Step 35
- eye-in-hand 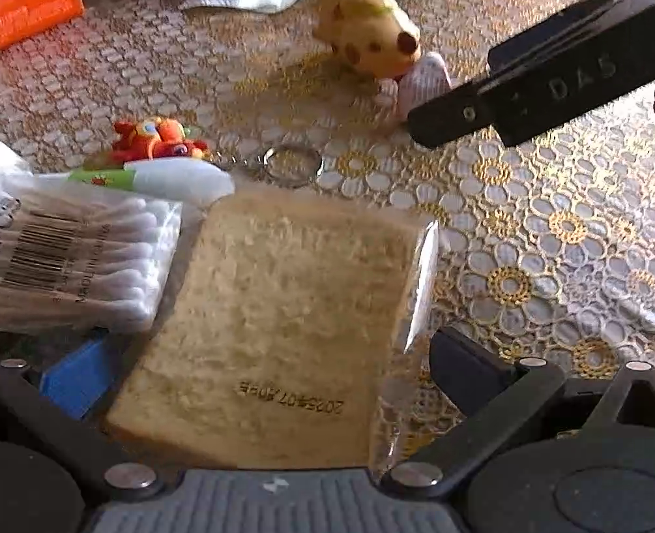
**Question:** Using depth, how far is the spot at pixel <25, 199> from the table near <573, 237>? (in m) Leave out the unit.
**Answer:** 0.222

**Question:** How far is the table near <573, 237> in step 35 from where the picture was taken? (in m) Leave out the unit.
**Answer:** 0.202

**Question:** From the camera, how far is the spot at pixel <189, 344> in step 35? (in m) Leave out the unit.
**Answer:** 0.136

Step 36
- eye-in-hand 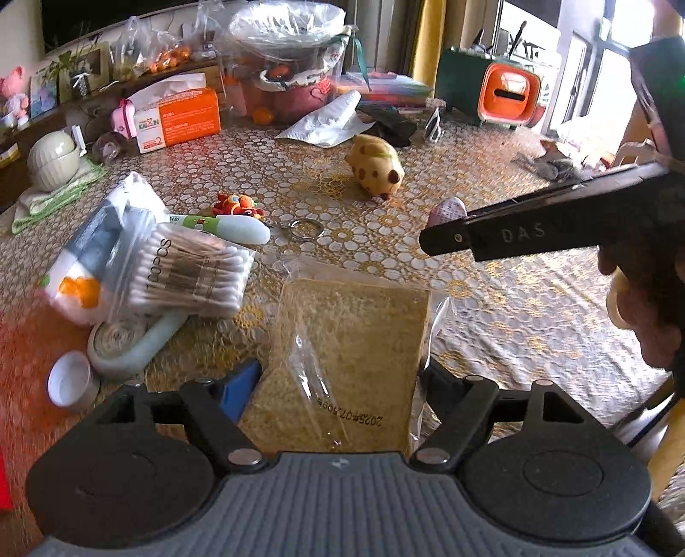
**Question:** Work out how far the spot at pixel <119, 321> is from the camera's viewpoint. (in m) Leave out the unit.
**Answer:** 0.172

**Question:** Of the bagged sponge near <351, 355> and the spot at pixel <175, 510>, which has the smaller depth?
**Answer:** spot at pixel <175, 510>

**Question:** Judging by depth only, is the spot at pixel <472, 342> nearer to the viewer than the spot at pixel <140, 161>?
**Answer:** Yes.

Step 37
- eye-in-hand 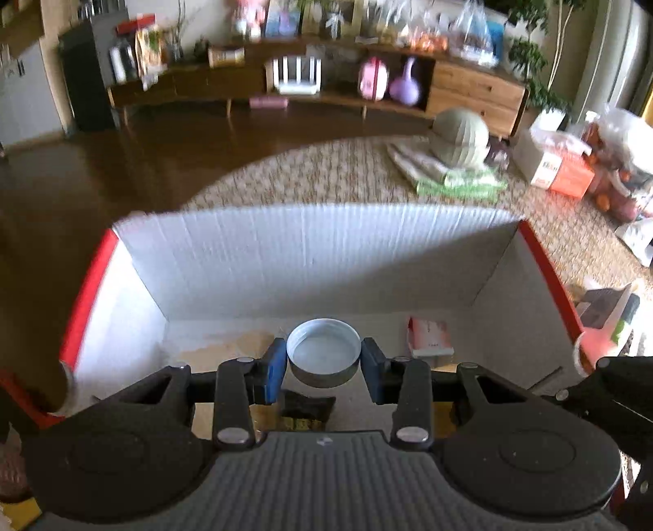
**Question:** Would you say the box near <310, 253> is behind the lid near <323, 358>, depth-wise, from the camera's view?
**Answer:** Yes.

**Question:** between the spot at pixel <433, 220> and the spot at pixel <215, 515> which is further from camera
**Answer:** spot at pixel <433, 220>

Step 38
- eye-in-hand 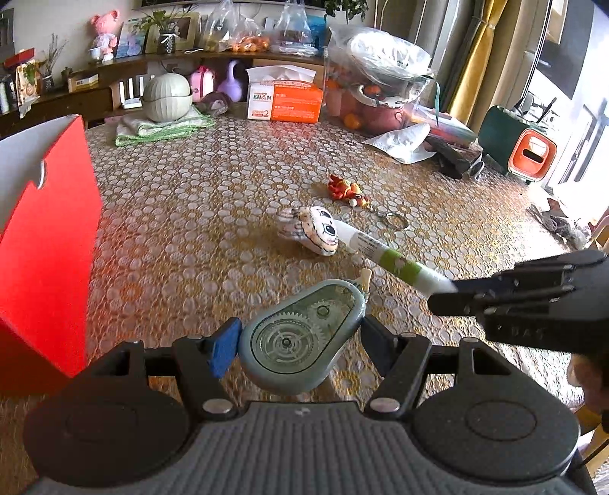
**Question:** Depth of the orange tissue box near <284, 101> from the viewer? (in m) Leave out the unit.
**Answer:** 0.447

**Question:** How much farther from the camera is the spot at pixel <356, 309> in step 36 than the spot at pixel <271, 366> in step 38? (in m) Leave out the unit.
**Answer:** 0.028

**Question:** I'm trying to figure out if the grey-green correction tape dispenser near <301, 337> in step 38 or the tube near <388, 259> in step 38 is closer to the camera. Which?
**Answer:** grey-green correction tape dispenser

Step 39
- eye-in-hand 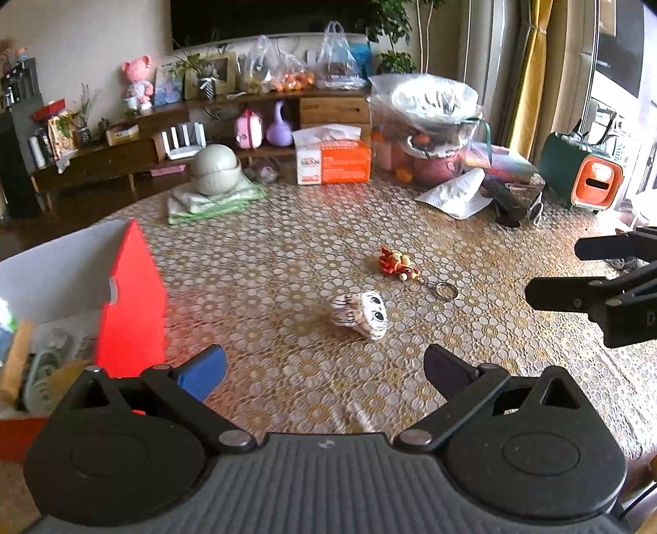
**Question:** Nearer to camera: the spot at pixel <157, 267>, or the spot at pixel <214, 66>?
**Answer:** spot at pixel <157, 267>

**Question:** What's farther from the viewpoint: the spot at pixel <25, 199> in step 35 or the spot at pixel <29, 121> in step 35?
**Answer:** spot at pixel <29, 121> in step 35

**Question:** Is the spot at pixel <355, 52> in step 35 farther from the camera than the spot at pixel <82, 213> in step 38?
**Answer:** Yes.

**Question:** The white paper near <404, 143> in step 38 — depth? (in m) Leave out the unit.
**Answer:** 0.460

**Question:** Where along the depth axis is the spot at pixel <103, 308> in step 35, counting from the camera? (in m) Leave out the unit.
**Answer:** 0.130

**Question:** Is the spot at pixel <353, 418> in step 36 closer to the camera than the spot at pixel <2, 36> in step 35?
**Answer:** Yes.

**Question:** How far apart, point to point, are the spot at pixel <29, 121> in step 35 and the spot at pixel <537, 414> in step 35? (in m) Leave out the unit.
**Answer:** 0.311

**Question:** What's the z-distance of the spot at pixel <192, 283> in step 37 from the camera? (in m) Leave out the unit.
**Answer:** 0.208

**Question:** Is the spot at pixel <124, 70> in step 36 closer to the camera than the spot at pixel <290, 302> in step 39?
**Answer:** No.

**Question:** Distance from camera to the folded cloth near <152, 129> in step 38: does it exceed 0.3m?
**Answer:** Yes.

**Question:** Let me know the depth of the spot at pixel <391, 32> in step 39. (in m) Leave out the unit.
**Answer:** 1.294

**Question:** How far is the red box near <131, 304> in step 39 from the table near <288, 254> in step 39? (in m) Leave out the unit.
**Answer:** 0.211

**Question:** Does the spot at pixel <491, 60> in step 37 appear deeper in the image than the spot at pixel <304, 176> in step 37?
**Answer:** Yes.

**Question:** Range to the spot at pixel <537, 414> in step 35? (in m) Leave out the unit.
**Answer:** 0.079

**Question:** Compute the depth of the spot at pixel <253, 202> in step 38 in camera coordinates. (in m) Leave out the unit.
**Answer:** 0.294

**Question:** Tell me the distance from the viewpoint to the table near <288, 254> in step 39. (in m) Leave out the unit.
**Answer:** 0.392

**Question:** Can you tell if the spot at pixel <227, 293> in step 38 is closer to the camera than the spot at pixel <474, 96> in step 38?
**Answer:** Yes.

